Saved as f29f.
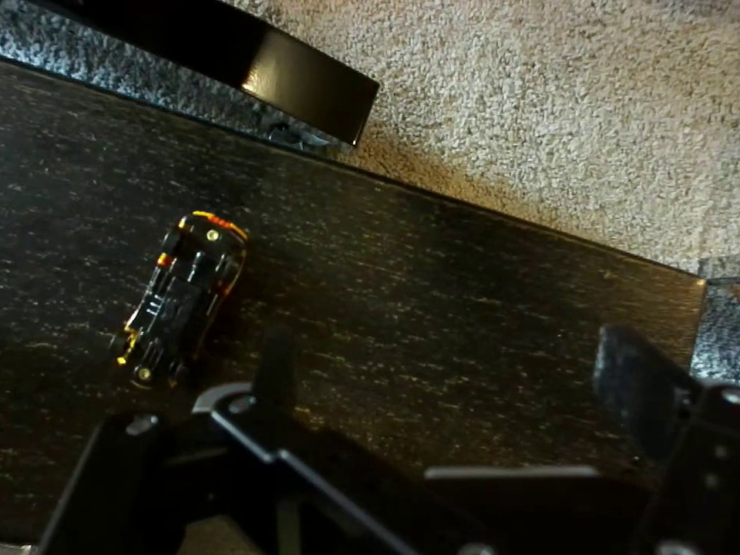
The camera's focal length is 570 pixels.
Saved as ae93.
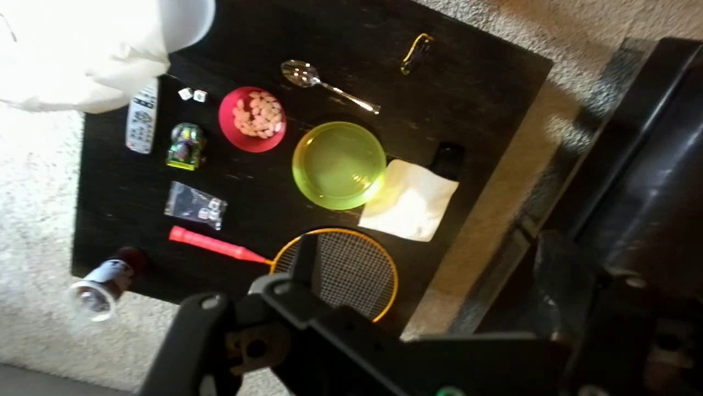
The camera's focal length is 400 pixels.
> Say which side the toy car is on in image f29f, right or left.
Left
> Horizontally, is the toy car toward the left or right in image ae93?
Left
